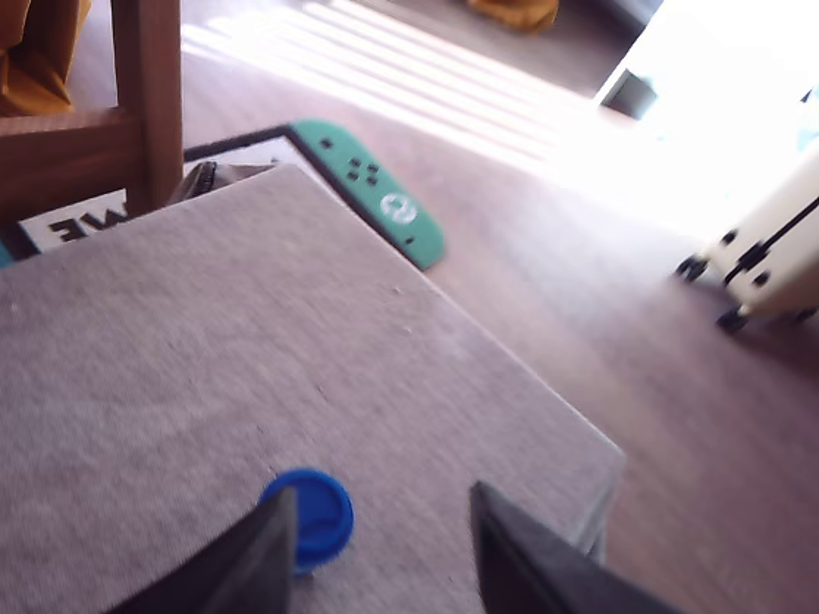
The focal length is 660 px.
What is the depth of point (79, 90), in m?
1.368
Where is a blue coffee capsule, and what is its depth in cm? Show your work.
Position in the image: (308, 514)
Opposite edges: (289, 470), (333, 558)
Apparent span = sqrt((333 - 289)**2 + (558 - 470)**2) = 98 px
Actual span ~ 3.8 cm
Depth = focal length * actual span / apparent span = 660 * 3.8 / 98 = 25.6 cm
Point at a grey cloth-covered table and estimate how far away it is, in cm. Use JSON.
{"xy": [146, 397], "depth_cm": 30.6}
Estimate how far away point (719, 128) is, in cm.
219.4
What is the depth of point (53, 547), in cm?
25.5
